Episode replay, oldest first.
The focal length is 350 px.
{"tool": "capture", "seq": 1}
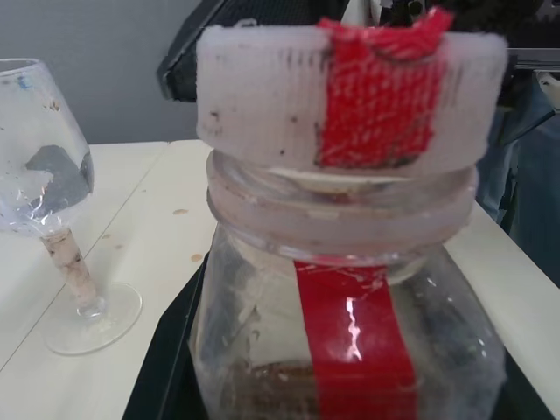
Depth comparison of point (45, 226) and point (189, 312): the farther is point (45, 226).
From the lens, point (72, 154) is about 19 centimetres away.
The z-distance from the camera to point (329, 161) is 6 centimetres.
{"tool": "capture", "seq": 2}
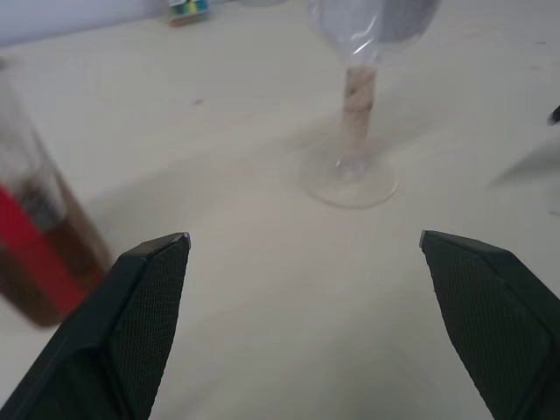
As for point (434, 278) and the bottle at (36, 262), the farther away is the bottle at (36, 262).
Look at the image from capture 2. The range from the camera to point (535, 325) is 6 centimetres.
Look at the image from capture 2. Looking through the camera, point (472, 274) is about 8 centimetres away.
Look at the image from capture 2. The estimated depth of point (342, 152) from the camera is 27 centimetres.
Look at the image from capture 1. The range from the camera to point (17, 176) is 18 centimetres.
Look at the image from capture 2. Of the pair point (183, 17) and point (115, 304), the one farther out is point (183, 17).
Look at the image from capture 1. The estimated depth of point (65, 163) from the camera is 19 centimetres.
